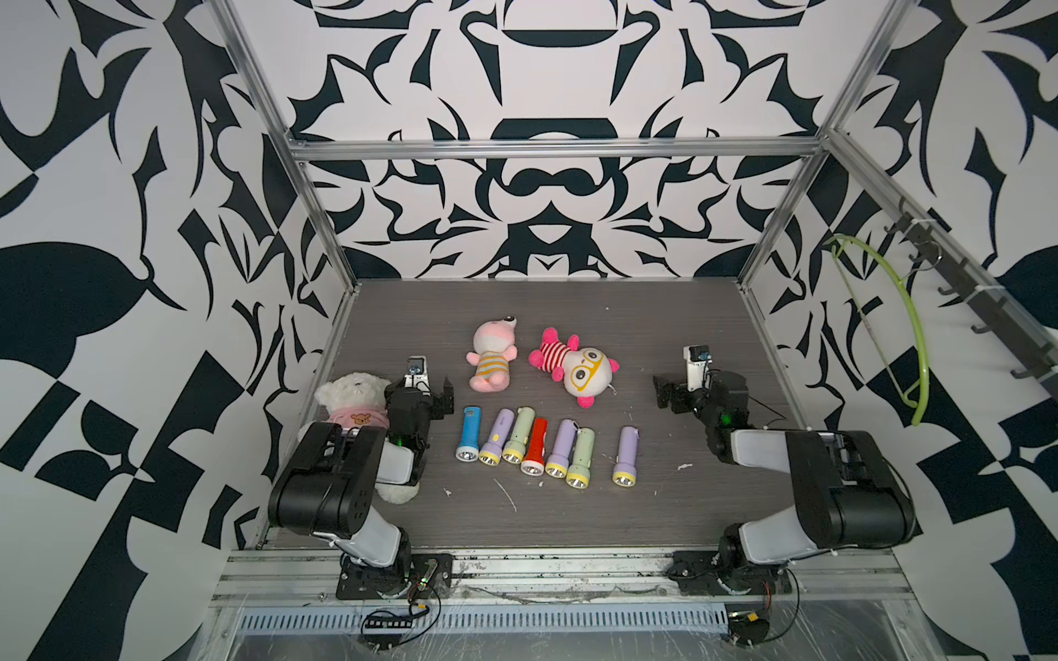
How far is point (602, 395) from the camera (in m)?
0.96
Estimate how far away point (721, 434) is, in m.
0.72
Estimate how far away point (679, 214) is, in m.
1.11
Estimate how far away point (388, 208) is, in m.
1.08
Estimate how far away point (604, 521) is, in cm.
82.0
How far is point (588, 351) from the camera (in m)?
0.99
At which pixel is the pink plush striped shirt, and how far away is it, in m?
(496, 346), 0.995 m
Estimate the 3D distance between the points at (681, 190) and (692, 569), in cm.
83.6
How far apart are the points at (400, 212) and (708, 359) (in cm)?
82.2
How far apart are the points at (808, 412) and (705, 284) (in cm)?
43.1
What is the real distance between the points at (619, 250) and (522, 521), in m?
0.76
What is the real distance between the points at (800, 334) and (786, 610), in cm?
59.7
